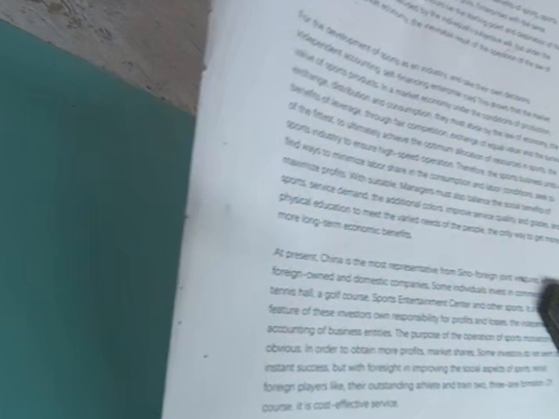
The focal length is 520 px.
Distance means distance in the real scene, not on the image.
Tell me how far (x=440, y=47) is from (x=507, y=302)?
4.37 inches

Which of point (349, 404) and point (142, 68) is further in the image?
point (142, 68)

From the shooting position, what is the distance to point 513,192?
0.754 feet

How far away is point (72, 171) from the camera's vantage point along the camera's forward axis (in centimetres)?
24.1

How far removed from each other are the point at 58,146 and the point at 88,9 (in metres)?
0.067

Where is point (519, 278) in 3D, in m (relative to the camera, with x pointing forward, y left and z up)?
(0.227, -0.113, -0.031)

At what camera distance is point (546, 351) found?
9.03 inches

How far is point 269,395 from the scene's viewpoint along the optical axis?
182mm

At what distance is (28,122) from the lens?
234 mm

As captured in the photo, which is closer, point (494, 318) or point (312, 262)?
point (312, 262)

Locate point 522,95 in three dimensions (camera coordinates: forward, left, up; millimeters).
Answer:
(237, -117, 51)

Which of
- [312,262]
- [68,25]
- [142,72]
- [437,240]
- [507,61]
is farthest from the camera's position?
[142,72]

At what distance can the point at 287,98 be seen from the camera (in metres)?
0.194

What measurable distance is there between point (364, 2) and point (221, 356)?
137mm

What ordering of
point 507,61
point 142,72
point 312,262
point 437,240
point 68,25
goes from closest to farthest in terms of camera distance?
point 312,262 → point 437,240 → point 507,61 → point 68,25 → point 142,72

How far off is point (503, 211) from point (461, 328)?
0.055 metres

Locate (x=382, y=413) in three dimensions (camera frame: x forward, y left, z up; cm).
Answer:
(19.7, -4.1, -7.5)

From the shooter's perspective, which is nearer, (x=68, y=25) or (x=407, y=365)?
(x=407, y=365)

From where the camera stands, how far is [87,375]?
0.726ft

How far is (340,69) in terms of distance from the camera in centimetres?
20.4

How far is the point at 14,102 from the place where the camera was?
232 mm

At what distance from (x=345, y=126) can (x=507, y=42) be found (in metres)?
0.099
